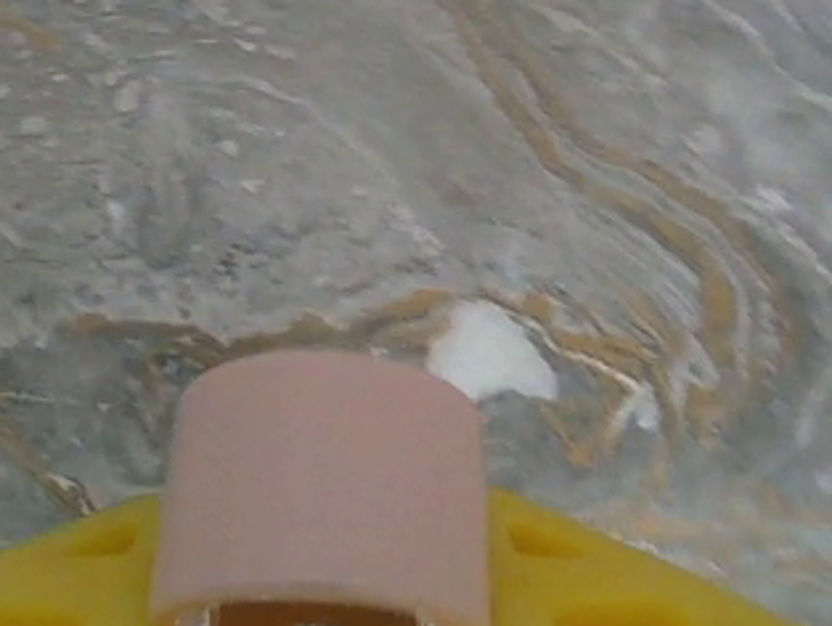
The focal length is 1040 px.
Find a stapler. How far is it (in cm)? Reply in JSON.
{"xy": [319, 489], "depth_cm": 6.7}
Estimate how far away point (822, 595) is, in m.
0.173
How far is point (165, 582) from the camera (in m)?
0.068
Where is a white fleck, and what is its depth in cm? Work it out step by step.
Position in the image: (496, 351)
Endpoints: (447, 327), (552, 399)
Size in pixels = sqrt((552 - 447)**2 + (399 - 327)**2) = 127 px
Real size ~ 2.1 cm
Distance from the camera = focal length * real size / size in pixels = 1040 * 2.1 / 127 = 17.2 cm
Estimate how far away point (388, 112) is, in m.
0.173
